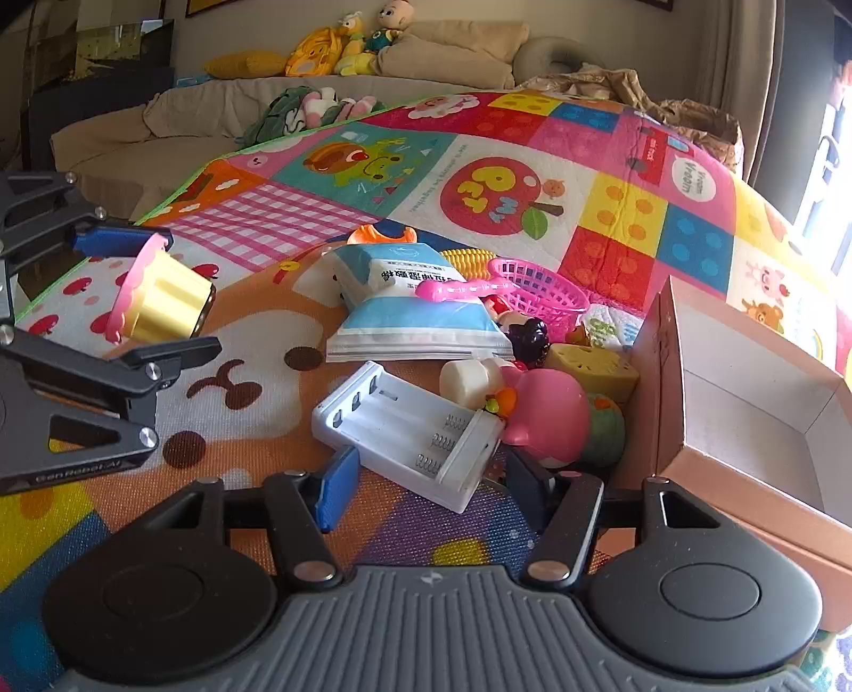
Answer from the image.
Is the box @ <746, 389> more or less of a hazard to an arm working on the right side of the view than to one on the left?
more
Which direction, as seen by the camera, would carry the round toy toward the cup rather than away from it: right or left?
left
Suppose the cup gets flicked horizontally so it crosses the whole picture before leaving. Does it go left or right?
right
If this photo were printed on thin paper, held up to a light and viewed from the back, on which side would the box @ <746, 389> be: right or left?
left
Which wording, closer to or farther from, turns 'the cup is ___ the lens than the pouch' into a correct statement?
closer to
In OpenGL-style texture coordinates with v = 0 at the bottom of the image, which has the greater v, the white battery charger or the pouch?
the pouch
